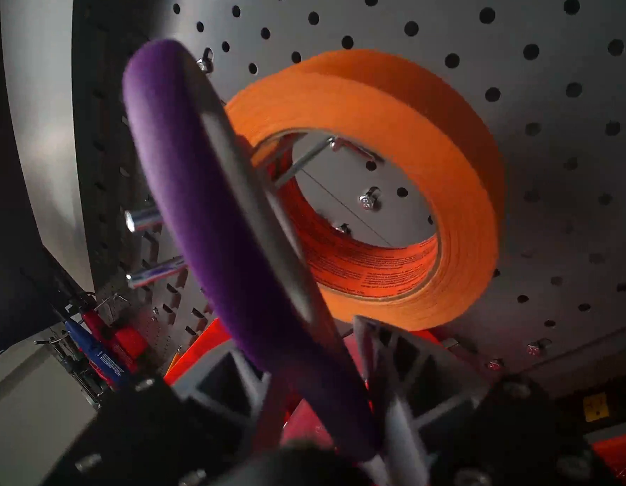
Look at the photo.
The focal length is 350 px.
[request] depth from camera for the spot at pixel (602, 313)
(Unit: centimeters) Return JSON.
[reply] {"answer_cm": 17.6}
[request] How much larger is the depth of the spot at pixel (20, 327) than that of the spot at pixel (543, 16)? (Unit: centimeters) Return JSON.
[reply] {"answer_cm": 73.0}
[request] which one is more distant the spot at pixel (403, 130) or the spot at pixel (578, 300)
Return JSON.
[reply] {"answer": "spot at pixel (578, 300)"}
